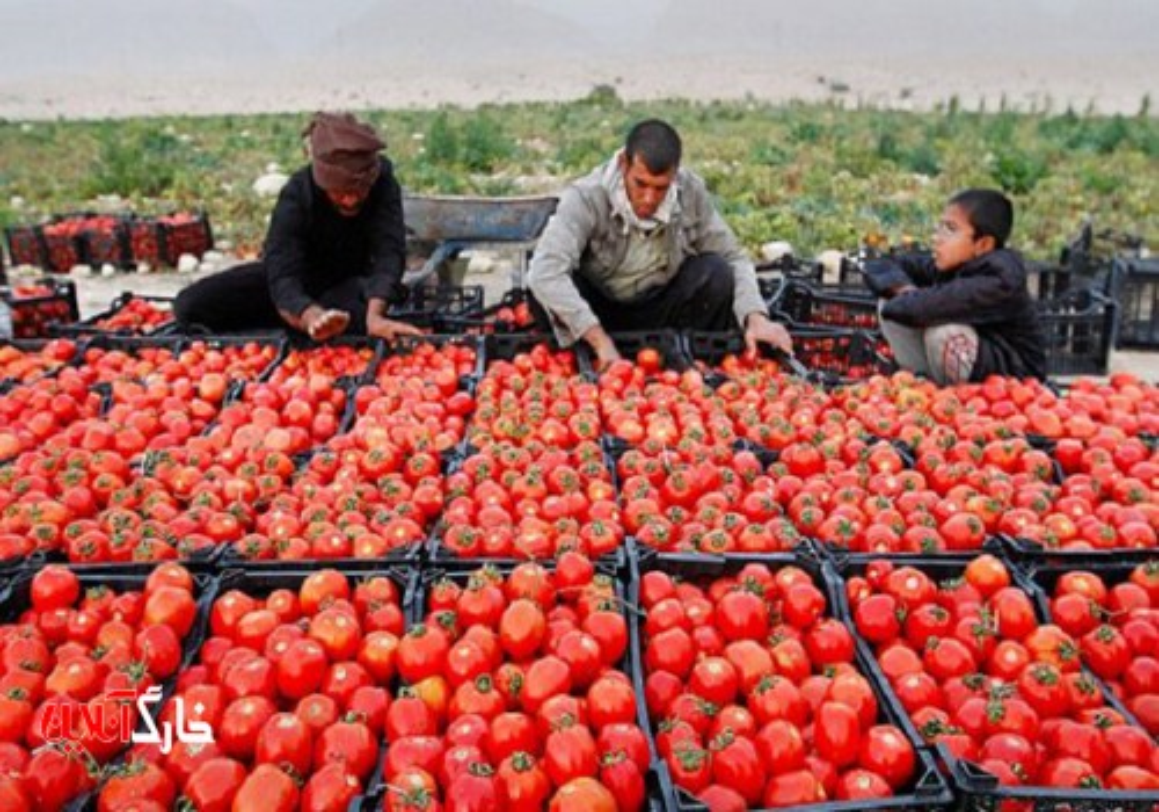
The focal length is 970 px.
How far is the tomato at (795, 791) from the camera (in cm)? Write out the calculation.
Edges: (764, 800), (825, 791)
Actual size: about 12.9 cm
Size in pixels = sqrt((825 - 764)^2 + (800 - 791)^2) = 62 px
Depth = focal length * actual size / size in pixels = 970 * 12.9 / 62 = 201.8 cm
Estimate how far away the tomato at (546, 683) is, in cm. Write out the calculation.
Edges: (520, 696), (569, 668)
Actual size: about 13.2 cm
Size in pixels = sqrt((569 - 520)^2 + (696 - 668)^2) = 56 px
Depth = focal length * actual size / size in pixels = 970 * 13.2 / 56 = 228.6 cm
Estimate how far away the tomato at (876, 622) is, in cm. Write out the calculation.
Edges: (876, 594), (876, 645)
Actual size: about 13.6 cm
Size in pixels = 645 - 594 = 51 px
Depth = focal length * actual size / size in pixels = 970 * 13.6 / 51 = 258.7 cm
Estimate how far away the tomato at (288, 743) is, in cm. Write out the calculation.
Edges: (292, 712), (293, 772)
Actual size: about 12.7 cm
Size in pixels = sqrt((293 - 292)^2 + (772 - 712)^2) = 60 px
Depth = focal length * actual size / size in pixels = 970 * 12.7 / 60 = 205.3 cm
